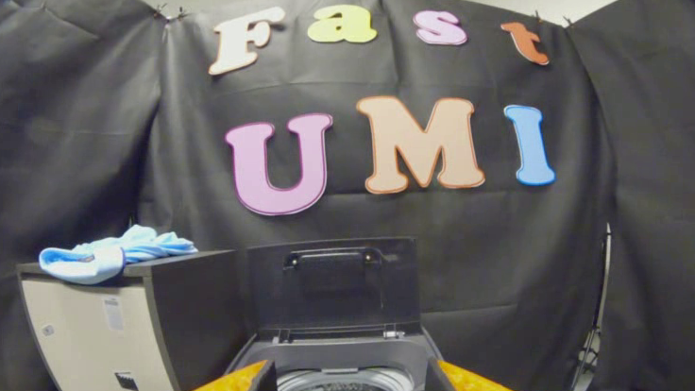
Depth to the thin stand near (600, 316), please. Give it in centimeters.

74.6 cm

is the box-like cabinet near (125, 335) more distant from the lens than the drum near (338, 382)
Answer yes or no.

no

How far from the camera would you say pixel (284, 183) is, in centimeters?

82.9 cm

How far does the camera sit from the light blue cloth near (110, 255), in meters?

0.312 m

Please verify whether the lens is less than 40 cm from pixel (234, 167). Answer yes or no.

no

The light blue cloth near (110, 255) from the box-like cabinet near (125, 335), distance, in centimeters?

12.8 cm

